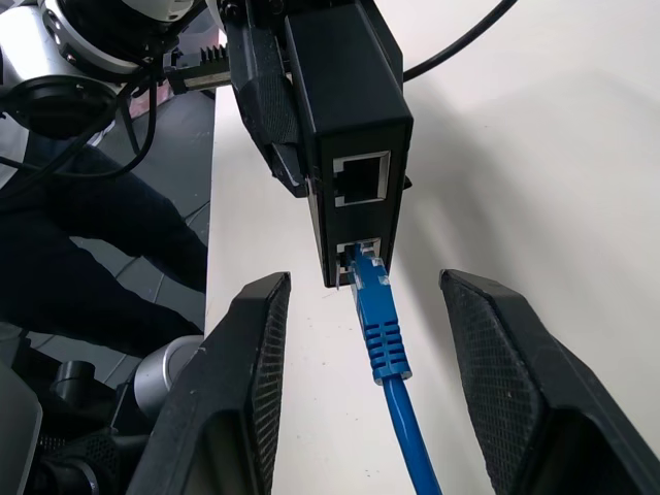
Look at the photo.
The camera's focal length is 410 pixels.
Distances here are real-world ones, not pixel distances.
(1) How far do you reckon point <321, 155> is from point <162, 38>?
Solution: The distance of point <321, 155> from point <162, 38> is about 205 mm.
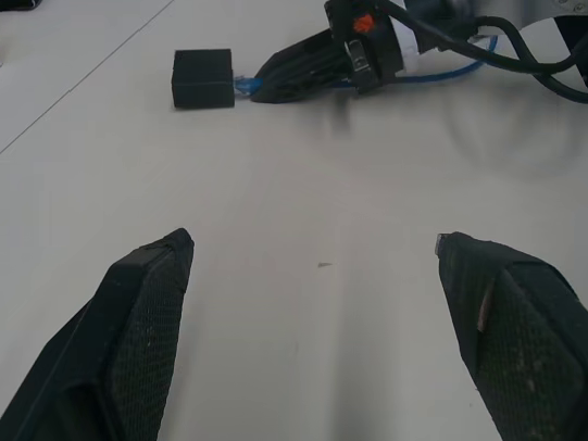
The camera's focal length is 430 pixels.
(2) How far do you reckon point <537, 115> is from point <157, 376>?
Solution: The distance of point <537, 115> from point <157, 376> is about 311 mm.
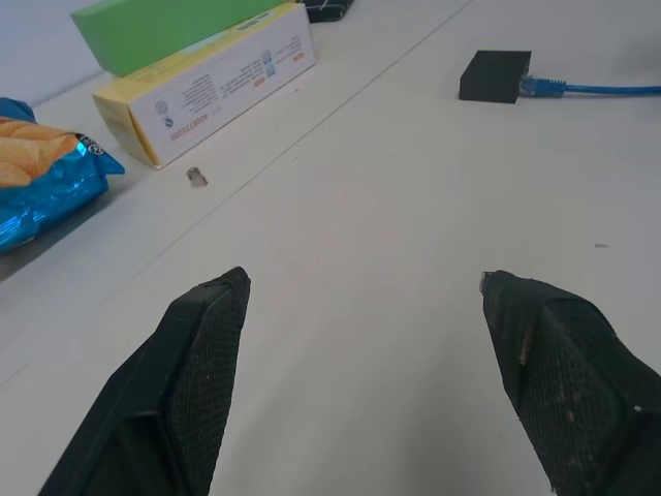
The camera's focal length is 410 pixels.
(3) How far do you reckon point <70, 245> is from point <140, 224>?
Solution: The distance of point <70, 245> from point <140, 224> is about 56 mm.
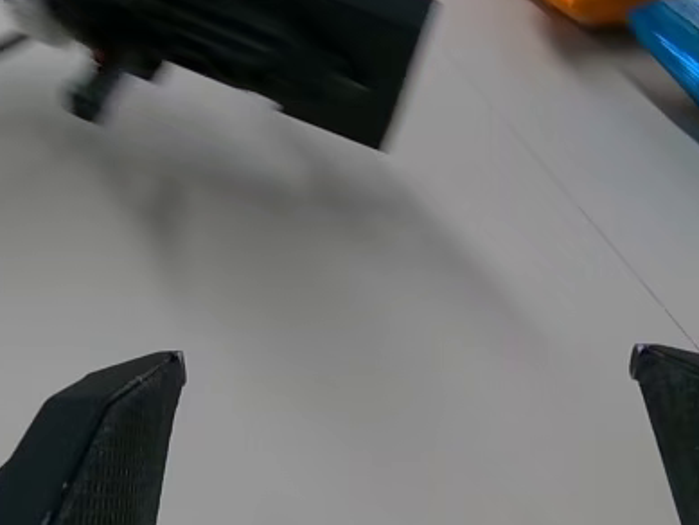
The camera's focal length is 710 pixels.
(4) How far do you reckon point <554, 220> is from point <536, 49>?
Solution: The distance of point <554, 220> from point <536, 49> is about 165 mm.
